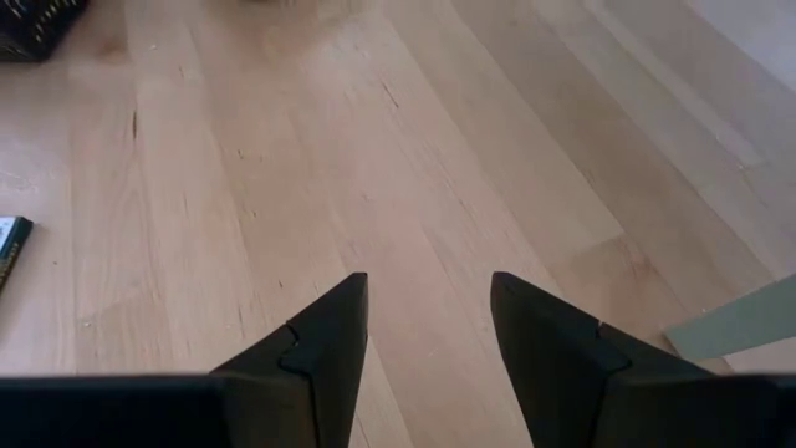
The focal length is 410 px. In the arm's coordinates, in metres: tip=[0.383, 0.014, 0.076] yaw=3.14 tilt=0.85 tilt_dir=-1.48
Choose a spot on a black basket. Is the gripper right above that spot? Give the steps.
Black basket: at (37, 23)
Spot straight below the gripper: (440, 352)
Gap right in the picture ≈ -0.282 m
Gap up in the picture ≈ 0.233 m
Picture right, in the arm's axes = (cos(yaw), sin(yaw)) = (cos(3.14), sin(3.14)) = (-1.000, 0.002)
Picture up, in the arm's axes = (-sin(yaw), cos(yaw)) = (-0.002, -1.000)
Move = gap right * picture right + gap up * picture up = -0.282 * (-1.000, 0.002) + 0.233 * (-0.002, -1.000) = (0.282, -0.234) m
Goal = tip + move = (0.383, 0.014) + (0.282, -0.234) = (0.665, -0.220) m
Length of the move = sqrt(0.282^2 + (-0.234)^2) = 0.366 m
Lined up (within 0.02 m)? 0.366 >= 0.02, so no
